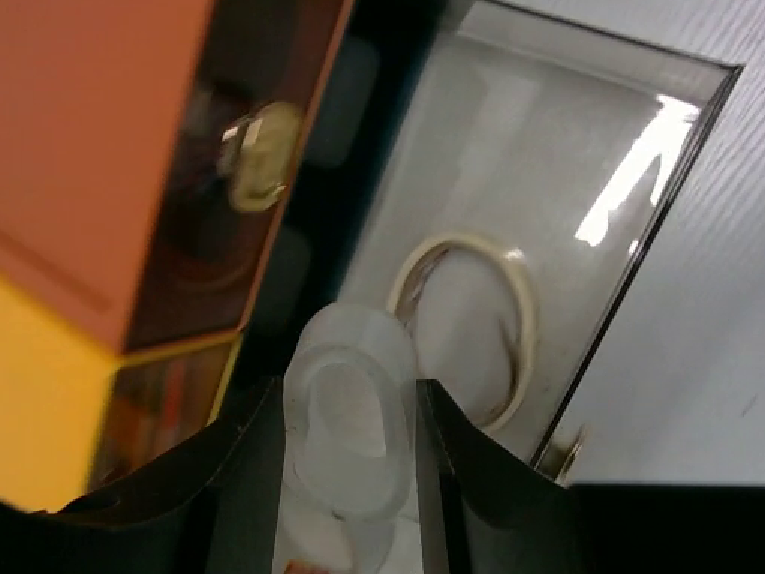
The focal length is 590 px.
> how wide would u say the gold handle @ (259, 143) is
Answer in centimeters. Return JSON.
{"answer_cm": 2.7}
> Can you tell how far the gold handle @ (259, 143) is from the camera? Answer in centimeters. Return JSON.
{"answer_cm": 20.4}
